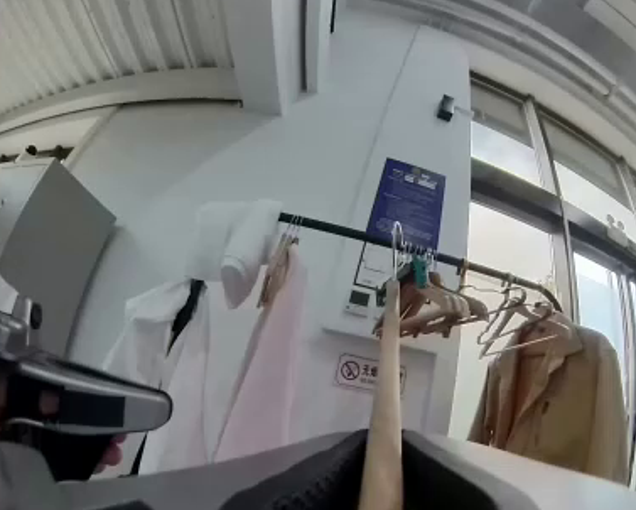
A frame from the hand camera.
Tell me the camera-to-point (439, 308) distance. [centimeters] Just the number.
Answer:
41.7
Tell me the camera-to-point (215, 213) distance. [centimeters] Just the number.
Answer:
64.7
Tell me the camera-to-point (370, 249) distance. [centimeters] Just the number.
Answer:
96.0
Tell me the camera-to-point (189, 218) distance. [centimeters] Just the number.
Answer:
116.4
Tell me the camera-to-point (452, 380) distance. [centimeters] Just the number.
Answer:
71.5
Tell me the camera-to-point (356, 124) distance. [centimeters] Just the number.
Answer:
132.7
